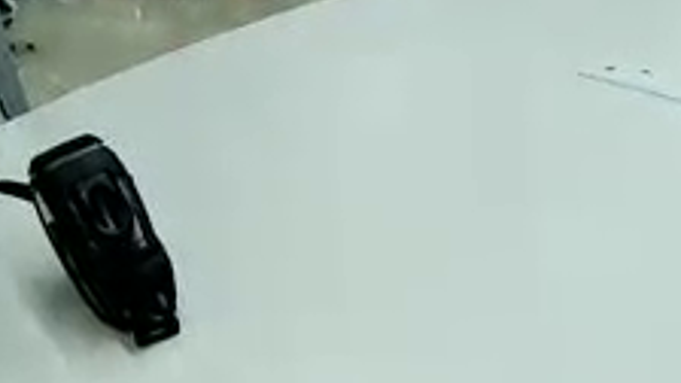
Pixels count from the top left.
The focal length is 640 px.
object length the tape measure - 11cm
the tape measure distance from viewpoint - 30cm
